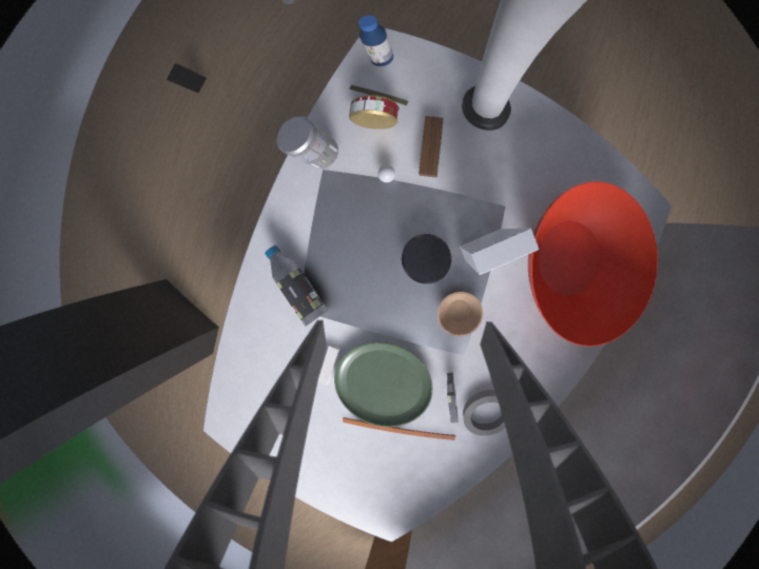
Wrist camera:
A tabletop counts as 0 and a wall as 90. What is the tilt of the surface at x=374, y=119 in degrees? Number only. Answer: 90
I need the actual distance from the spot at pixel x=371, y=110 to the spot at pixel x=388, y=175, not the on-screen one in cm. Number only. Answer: 11.6
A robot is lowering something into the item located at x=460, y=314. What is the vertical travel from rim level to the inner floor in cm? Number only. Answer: 2.6
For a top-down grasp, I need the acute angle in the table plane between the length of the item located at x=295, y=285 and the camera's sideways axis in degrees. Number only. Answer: 54
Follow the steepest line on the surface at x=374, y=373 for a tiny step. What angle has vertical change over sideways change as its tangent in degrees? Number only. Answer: 0
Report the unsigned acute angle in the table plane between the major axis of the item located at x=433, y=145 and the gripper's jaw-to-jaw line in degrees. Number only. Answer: 83
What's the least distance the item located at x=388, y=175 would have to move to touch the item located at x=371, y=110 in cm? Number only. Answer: 7.3
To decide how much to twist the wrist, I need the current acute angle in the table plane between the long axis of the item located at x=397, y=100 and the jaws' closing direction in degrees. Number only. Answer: 24
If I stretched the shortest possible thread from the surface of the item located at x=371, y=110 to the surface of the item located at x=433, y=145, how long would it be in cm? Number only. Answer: 4.6
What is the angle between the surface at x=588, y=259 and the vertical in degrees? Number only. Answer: 90
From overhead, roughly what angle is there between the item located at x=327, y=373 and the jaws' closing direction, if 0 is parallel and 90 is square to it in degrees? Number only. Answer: 71
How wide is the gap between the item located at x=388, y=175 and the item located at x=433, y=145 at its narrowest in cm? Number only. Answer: 4.0
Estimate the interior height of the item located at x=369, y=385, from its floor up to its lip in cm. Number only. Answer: 1.4
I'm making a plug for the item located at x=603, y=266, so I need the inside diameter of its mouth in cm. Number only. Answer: 24.8
